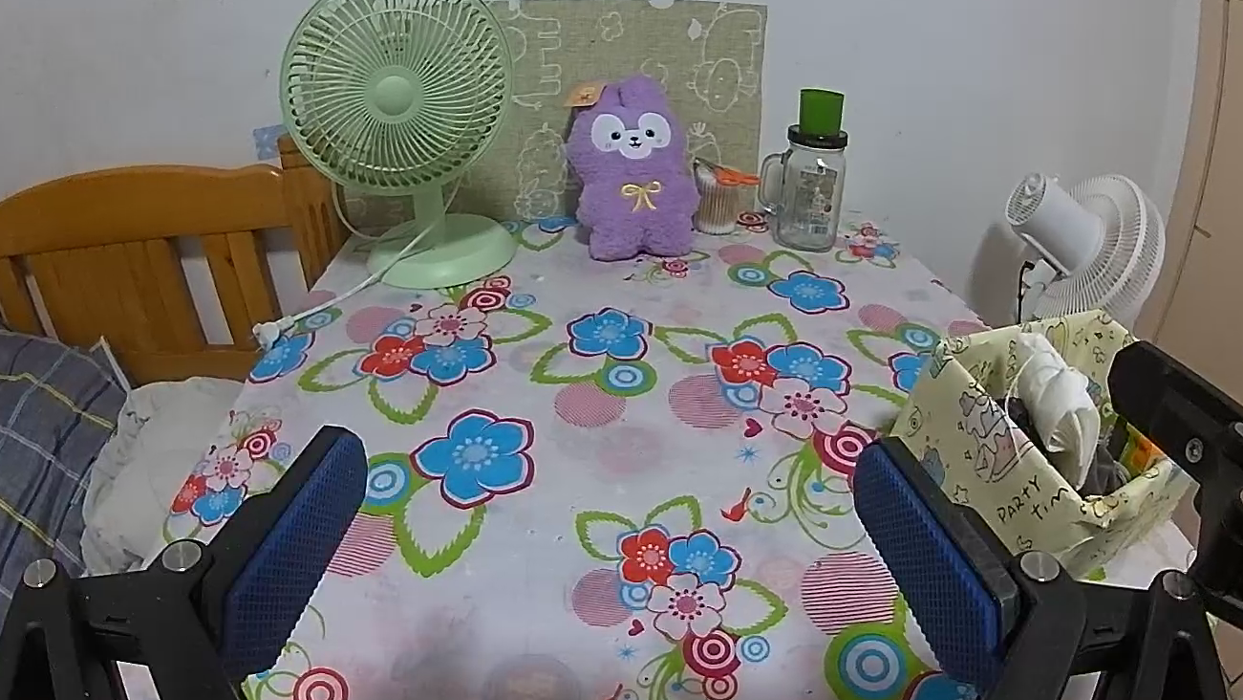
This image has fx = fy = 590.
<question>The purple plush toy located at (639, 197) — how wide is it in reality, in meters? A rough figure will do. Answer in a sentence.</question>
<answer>For the purple plush toy located at (639, 197), the width is 0.12 meters.</answer>
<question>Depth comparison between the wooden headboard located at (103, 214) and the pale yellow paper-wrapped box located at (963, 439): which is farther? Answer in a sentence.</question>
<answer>For the wooden headboard located at (103, 214) versus the pale yellow paper-wrapped box located at (963, 439), the deeper object is the wooden headboard.</answer>
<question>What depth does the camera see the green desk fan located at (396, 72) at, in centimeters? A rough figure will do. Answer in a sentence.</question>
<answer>Measured from the camera, the green desk fan located at (396, 72) is 46 centimeters away.</answer>
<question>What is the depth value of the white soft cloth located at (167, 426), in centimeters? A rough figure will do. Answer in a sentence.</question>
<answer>The z-distance from the camera to the white soft cloth located at (167, 426) is 48 centimeters.</answer>
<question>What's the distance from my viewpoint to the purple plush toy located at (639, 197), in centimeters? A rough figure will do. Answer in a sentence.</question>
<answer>The depth of the purple plush toy located at (639, 197) is 63 centimeters.</answer>
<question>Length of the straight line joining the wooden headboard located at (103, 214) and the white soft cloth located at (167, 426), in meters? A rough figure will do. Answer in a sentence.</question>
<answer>A straight line from the wooden headboard located at (103, 214) to the white soft cloth located at (167, 426) would be 0.41 meters long.</answer>
